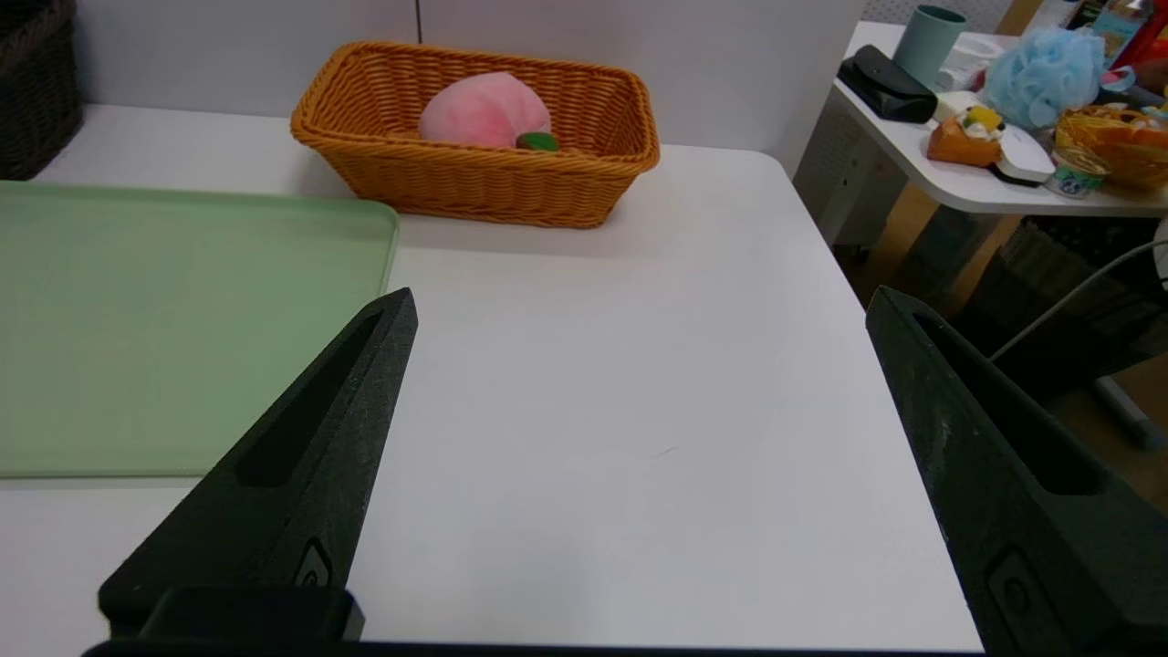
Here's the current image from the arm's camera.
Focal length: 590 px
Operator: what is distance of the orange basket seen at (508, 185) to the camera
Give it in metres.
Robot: about 0.489 metres
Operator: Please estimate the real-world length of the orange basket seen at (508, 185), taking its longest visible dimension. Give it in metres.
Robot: about 0.289 metres
